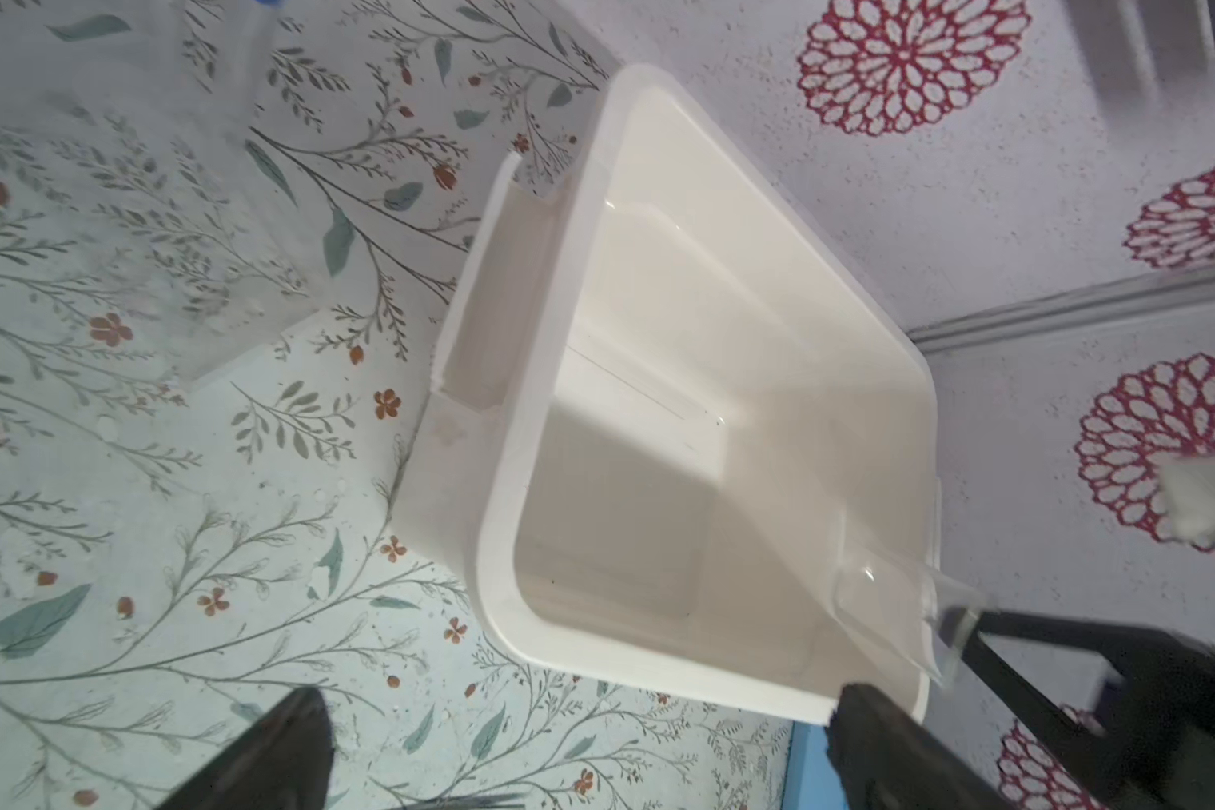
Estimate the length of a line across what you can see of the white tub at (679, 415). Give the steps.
Physical size ≈ 23.5 cm
Opposite edges: (640, 685), (761, 175)
Size in the image = sqrt((761 - 640)^2 + (685 - 175)^2) = 524 px
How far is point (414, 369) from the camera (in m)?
0.333
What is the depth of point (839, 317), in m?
0.354
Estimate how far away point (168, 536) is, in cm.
25.2
